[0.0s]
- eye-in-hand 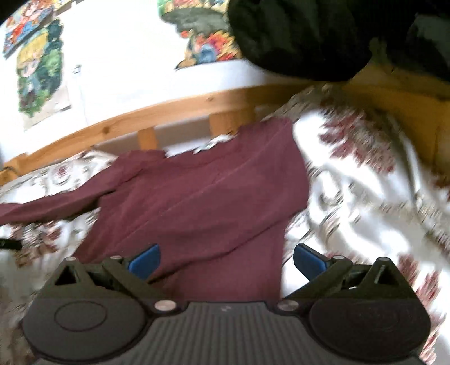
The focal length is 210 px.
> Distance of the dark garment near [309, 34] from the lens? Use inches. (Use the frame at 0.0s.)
About 8.2 inches.
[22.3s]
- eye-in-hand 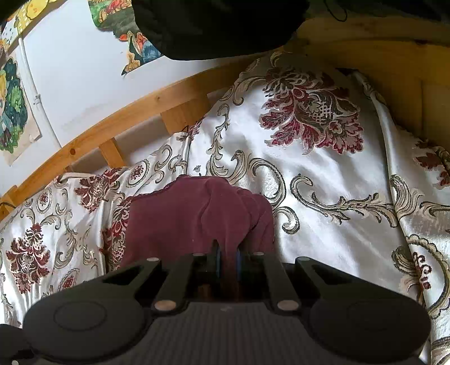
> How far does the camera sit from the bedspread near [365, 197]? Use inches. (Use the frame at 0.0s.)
About 9.2 inches.
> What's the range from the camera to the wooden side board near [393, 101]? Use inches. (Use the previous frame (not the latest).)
About 11.4 inches.
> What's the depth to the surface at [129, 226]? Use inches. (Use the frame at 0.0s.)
About 11.6 inches.
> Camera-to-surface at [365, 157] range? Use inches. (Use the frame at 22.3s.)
About 7.7 inches.
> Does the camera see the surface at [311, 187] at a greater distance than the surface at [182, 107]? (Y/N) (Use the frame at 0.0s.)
N.
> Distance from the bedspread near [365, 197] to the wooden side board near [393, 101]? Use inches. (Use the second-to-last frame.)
About 10.1 inches.
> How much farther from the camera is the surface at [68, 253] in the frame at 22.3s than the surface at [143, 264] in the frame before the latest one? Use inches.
9.1 inches.
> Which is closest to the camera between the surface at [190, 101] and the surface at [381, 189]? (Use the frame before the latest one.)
The surface at [381, 189].
